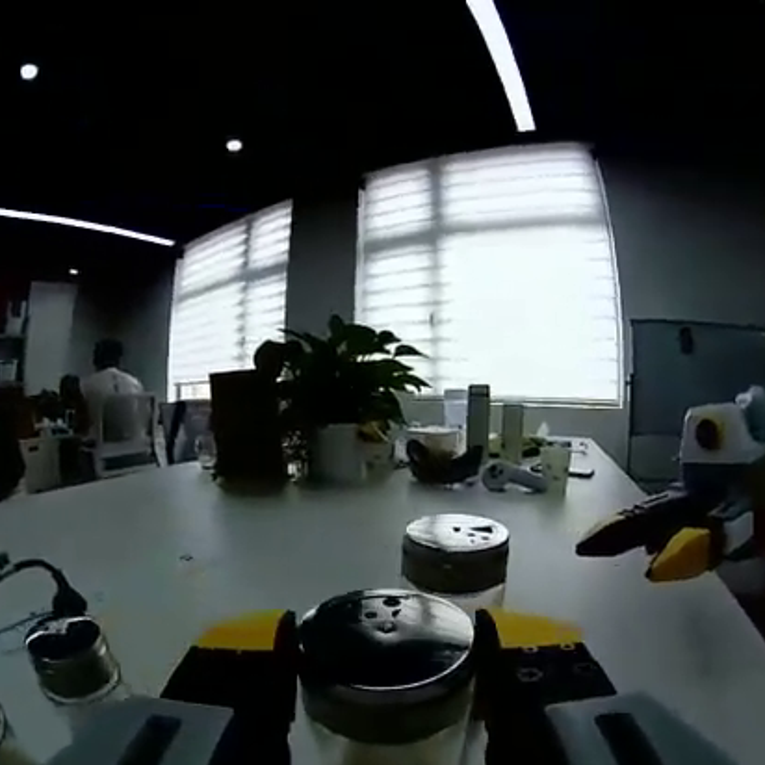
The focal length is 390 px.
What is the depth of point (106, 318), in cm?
416.8
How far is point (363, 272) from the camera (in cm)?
264.1
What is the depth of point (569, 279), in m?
2.05
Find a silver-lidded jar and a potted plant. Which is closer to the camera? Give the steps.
Silver-lidded jar: pixel (387, 667), depth ≈ 9.5 cm
Potted plant: pixel (342, 379), depth ≈ 82.4 cm
Compare the depths: 9.5 < 82.4
Closer to the camera: silver-lidded jar
